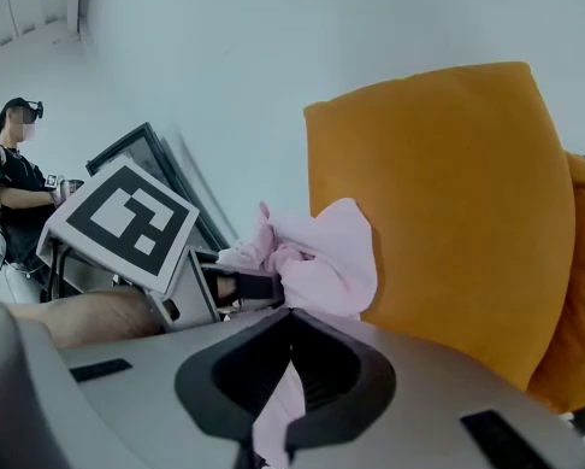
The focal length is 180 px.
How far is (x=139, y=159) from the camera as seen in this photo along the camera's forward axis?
0.633 meters

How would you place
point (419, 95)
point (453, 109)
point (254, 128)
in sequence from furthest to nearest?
point (254, 128) → point (419, 95) → point (453, 109)

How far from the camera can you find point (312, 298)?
0.538 ft

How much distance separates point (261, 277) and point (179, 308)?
0.079 metres

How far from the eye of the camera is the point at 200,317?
97mm

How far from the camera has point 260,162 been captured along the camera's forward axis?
0.553 meters

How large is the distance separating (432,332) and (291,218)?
18.8 cm

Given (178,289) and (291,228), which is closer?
(178,289)

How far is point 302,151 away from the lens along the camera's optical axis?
44.0 cm

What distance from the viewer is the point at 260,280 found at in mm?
158

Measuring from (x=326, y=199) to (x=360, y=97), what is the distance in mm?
158

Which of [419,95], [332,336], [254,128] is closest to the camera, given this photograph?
[332,336]

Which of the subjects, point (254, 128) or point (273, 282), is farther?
point (254, 128)

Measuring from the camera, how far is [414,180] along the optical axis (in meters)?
0.168

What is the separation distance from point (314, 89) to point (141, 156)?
78.6 cm

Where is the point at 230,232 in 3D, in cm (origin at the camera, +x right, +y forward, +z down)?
(-37.5, 107.3, -1.1)

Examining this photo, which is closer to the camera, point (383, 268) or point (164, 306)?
point (164, 306)

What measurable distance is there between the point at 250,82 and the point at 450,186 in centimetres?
49.7

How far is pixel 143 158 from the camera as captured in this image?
63.7 centimetres

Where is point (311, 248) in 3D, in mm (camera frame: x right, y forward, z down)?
(18, 175, 14)

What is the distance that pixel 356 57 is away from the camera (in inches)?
9.12

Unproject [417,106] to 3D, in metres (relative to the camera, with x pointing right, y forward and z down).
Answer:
(0.150, 0.160, -0.151)

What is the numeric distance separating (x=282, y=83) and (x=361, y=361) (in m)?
0.488
